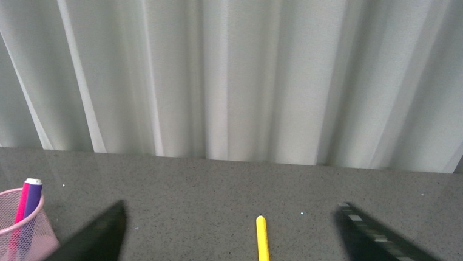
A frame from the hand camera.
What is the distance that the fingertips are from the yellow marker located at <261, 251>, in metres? around 0.368 metres
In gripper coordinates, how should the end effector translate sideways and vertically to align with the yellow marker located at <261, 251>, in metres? right by 0.080 metres, down by 0.284 metres
